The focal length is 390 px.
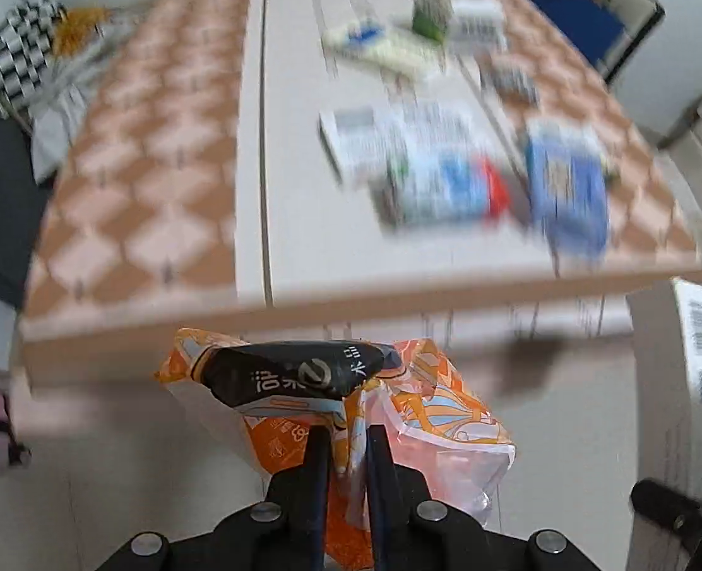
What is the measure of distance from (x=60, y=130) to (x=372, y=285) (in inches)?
36.16

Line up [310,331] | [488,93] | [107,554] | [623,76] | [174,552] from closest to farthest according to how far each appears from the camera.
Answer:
[174,552], [310,331], [488,93], [107,554], [623,76]

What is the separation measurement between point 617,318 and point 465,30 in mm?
328

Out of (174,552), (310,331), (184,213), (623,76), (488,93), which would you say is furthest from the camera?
(623,76)

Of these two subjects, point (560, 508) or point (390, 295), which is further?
point (560, 508)

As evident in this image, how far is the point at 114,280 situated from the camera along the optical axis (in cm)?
25.6

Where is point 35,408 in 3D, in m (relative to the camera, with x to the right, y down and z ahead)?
(-0.911, 0.320, 0.800)

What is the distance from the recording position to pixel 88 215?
0.281 m

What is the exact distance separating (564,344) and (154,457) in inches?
35.82

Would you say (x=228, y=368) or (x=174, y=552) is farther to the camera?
(x=228, y=368)

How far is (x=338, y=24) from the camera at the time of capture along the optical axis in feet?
1.350

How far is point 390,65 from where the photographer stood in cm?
35.5

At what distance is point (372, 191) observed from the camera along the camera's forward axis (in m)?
0.294

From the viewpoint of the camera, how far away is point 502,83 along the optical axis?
36.8 cm

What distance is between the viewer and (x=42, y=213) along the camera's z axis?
0.788m

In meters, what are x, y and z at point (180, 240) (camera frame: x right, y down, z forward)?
(-0.128, -0.037, 0.272)

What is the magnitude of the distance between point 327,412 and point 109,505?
999 millimetres

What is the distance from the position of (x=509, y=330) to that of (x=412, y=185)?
0.121 meters

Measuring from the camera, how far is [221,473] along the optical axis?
0.789m

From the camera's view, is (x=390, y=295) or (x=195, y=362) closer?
(x=195, y=362)

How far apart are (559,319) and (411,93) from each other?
0.253 meters

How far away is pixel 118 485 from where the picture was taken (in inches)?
29.40

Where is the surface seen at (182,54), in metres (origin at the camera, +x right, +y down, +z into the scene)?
(-0.203, -0.294, 0.386)
